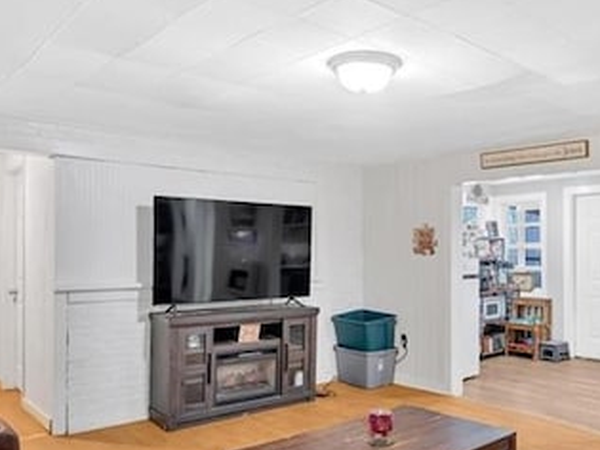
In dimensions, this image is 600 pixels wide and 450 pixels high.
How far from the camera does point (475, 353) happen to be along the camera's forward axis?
5846 mm

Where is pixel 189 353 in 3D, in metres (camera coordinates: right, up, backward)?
(-0.85, -1.02, -4.54)

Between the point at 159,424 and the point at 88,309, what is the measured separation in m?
1.03

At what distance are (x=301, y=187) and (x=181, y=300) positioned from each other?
69.0 inches

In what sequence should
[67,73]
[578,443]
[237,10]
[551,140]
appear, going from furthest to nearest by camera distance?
[551,140] > [578,443] > [67,73] > [237,10]

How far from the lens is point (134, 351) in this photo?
184 inches

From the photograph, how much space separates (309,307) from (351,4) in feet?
11.6

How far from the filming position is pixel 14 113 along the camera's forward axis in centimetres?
418

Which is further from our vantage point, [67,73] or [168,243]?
[168,243]

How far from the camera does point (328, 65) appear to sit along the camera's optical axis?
2870mm

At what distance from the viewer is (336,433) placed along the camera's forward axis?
2745mm

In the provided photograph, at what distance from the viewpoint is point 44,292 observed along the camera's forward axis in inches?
184

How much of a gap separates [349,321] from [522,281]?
3144 millimetres

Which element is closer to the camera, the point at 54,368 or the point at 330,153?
the point at 54,368

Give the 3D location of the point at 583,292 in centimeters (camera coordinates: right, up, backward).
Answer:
(363, -87, -706)

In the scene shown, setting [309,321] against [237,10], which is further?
[309,321]

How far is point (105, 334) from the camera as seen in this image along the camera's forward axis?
180 inches

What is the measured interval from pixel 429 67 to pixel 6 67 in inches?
84.0

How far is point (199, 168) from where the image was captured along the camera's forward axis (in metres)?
5.14

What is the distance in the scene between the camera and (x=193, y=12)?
92.0 inches

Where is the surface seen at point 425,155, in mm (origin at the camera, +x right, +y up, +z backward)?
(1208, 648, -5475)

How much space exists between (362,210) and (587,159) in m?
2.58

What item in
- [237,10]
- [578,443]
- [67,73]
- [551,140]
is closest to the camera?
[237,10]
